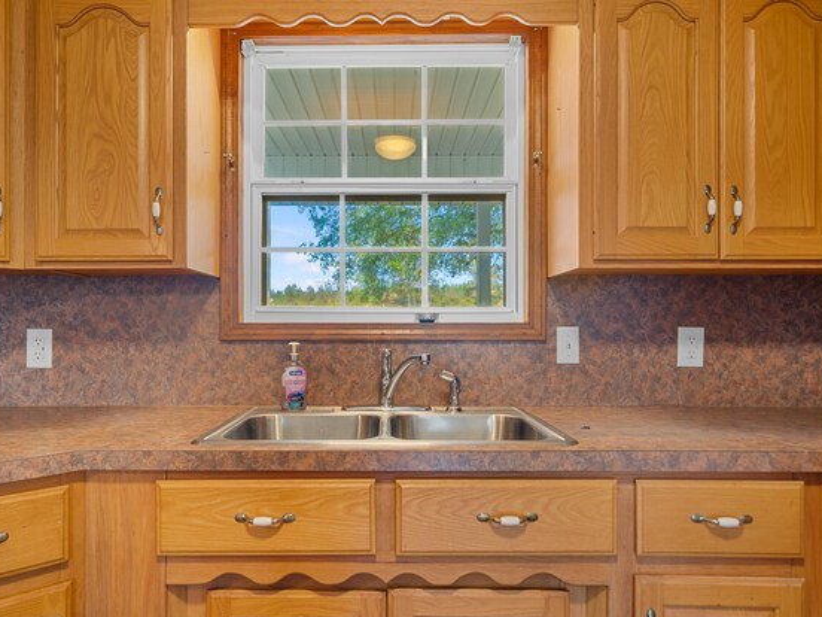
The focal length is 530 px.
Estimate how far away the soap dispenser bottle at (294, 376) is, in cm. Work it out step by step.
Opposite edges: (294, 341), (294, 411)
True size ≈ 21.9 cm
Size in pixels = 411 − 341 = 70 px
Depth = focal length × true size / size in pixels = 530 × 21.9 / 70 = 165.8 cm
